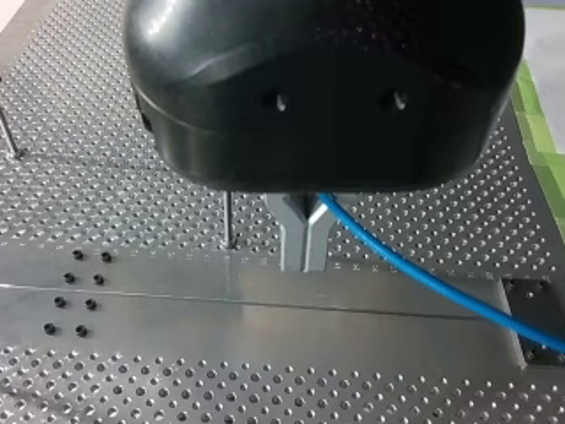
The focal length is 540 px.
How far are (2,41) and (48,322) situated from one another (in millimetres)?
556

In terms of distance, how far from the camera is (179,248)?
0.582m

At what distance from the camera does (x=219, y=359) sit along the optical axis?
494mm

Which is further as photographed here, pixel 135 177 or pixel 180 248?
pixel 135 177

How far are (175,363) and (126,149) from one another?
0.315 metres

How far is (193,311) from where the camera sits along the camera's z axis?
1.732 ft

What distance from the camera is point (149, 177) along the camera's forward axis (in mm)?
655

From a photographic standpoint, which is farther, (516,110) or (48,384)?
(516,110)

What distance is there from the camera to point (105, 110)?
74.3cm

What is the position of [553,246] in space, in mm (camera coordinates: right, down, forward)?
(304, 39, 616)

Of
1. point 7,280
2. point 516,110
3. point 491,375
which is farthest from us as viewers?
point 516,110

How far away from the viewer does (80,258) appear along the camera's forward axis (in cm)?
56.3

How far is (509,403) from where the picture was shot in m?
0.482

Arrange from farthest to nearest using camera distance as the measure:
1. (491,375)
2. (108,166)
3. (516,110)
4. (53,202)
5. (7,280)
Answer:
(516,110)
(108,166)
(53,202)
(7,280)
(491,375)

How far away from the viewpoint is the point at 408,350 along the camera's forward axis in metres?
0.512

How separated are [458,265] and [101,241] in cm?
38.9

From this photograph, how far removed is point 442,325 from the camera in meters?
0.533

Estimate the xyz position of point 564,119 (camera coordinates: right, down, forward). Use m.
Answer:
(0.401, -0.132, 0.789)

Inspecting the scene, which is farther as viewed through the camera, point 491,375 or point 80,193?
point 80,193

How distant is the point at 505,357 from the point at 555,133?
390 mm

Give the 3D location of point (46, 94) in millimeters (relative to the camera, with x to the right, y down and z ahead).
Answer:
(-335, -167, 759)

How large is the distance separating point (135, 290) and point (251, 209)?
0.167 meters

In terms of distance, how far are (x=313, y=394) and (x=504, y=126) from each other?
1.608ft
